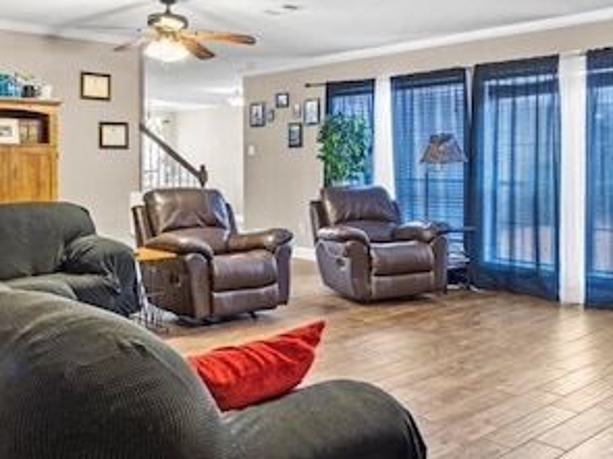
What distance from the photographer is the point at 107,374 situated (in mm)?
928

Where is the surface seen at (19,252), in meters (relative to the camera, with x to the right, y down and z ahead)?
(-1.52, 0.12, 3.52)

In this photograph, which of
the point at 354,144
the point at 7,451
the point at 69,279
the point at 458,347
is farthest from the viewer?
the point at 354,144

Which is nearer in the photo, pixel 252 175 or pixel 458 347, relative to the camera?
pixel 458 347

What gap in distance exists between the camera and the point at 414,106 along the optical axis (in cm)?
662

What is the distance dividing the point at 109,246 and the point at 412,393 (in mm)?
1749

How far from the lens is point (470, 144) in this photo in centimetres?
620

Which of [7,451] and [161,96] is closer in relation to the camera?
[7,451]

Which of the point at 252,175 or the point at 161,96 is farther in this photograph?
the point at 161,96

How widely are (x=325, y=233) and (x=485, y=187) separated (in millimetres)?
1560

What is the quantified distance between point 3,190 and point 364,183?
3.67 meters

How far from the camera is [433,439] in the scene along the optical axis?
289 centimetres

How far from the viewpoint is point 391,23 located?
5683mm

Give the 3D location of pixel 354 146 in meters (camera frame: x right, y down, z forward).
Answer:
(0.47, -0.86, 6.94)

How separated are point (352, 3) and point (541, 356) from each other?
2716 millimetres

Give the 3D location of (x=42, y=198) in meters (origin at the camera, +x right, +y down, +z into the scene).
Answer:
(-2.02, -0.24, 5.09)

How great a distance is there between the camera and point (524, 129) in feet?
19.2

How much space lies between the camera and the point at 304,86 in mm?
7732

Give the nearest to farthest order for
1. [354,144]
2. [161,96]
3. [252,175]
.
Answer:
[354,144], [252,175], [161,96]

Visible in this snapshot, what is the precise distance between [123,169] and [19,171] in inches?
52.8

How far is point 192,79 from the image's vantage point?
900 centimetres

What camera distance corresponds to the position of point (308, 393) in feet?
4.37

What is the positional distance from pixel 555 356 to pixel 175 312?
2429mm
